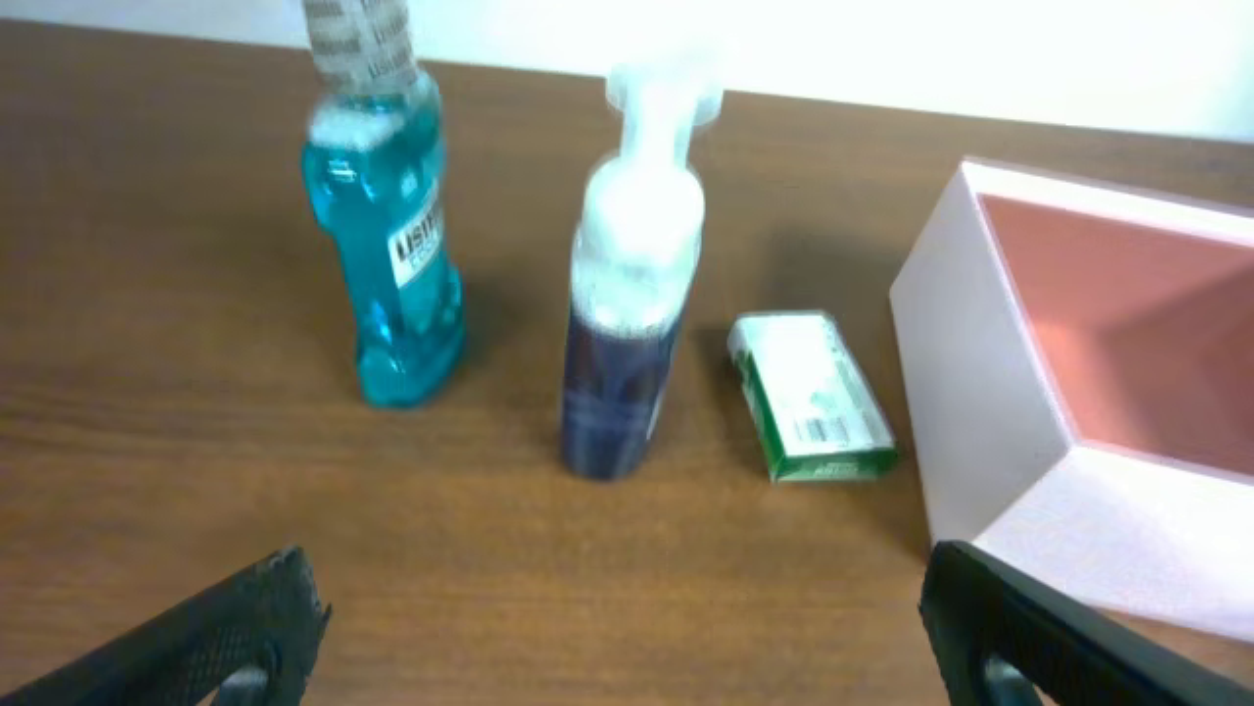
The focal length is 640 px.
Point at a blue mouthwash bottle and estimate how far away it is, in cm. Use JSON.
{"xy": [373, 163], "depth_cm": 21.3}
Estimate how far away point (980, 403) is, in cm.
25.6
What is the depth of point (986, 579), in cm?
8.1
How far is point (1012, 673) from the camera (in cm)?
8.2
